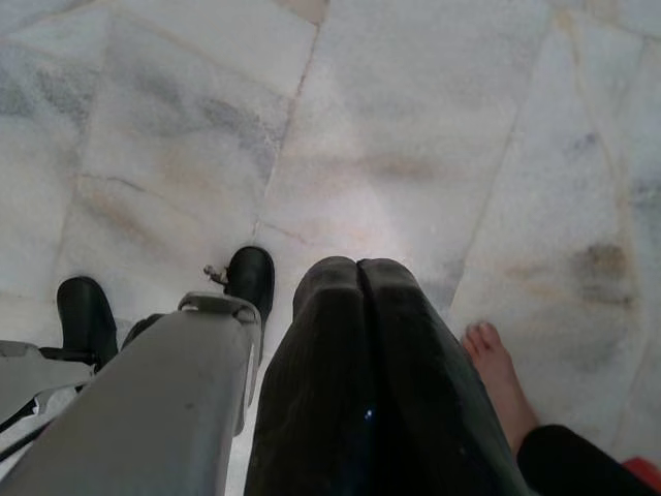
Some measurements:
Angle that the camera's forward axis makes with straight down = 5°
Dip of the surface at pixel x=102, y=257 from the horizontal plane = 0°
